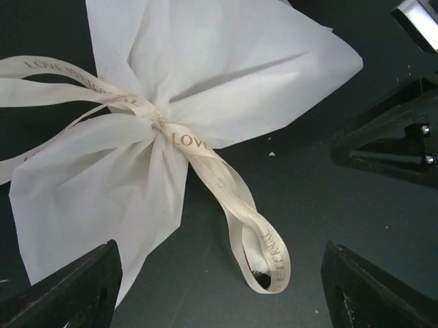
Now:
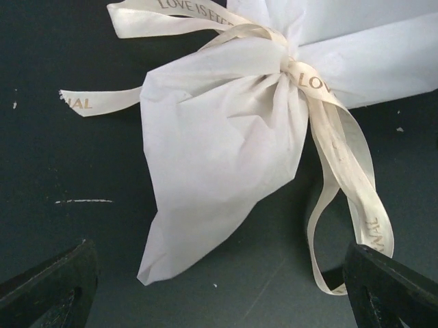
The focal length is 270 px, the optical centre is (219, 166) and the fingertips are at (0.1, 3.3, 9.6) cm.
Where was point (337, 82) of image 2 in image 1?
[208, 130]
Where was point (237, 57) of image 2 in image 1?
[106, 136]
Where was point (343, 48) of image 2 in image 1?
[210, 100]
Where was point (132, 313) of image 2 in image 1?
out of view
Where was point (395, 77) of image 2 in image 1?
[256, 119]
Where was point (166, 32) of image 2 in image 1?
[38, 101]
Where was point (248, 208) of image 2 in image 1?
[138, 266]
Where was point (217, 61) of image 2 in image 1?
[87, 143]
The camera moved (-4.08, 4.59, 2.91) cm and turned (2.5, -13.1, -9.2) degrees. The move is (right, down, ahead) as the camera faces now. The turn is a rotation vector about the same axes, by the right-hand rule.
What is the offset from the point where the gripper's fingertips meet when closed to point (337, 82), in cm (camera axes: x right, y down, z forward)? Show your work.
In image 1: (208, 130)
Lens distortion: small
With the camera's turn undone = (208, 130) rotated by (-2.5, 13.1, 9.2) degrees = (275, 145)
Parallax in y = 145 − 82 = 63 px
Pixels from centre = 145 − 166 = -21 px
Depth = (focal length × move down − pixels from centre × move ahead) / parallax = (270 × 4.59 − (-21) × 2.91) / 63 = (1239.3 − (-61.11)) / 63 = 1300.41 / 63 = 20.6 cm
Right of the camera = (x − centre x) × depth / focal length = (337 − 219) × 20.6 / 270 = 9.0 cm
Down from the camera = (y − centre y) × depth / focal length = (82 − 166) × 20.6 / 270 = -6.4 cm
Offset = (right, down, depth) − fingertips = (9.0, -6.4, 20.6) − (0.1, 3.3, 9.6) = (8.9, -9.7, 11.0) cm
Would the fingertips close on that exact spot? no
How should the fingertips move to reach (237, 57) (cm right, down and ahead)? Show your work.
In image 1: (106, 136)
Lens distortion: small
With the camera's turn undone = (106, 136) rotated by (-2.5, 13.1, 9.2) degrees = (178, 138)
Parallax in y = 138 − 57 = 81 px
Pixels from centre = 138 − 166 = -28 px
Depth = (focal length × move down − pixels from centre × move ahead) / parallax = (270 × 4.59 − (-28) × 2.91) / 81 = (1239.3 − (-81.48)) / 81 = 1320.78 / 81 = 16.3 cm
Right of the camera = (x − centre x) × depth / focal length = (237 − 219) × 16.3 / 270 = 1.1 cm
Down from the camera = (y − centre y) × depth / focal length = (57 − 166) × 16.3 / 270 = -6.6 cm
Offset = (right, down, depth) − fingertips = (1.1, -6.6, 16.3) − (0.1, 3.3, 9.6) = (1.0, -9.9, 6.7) cm
Would the fingertips close on that exact spot? no
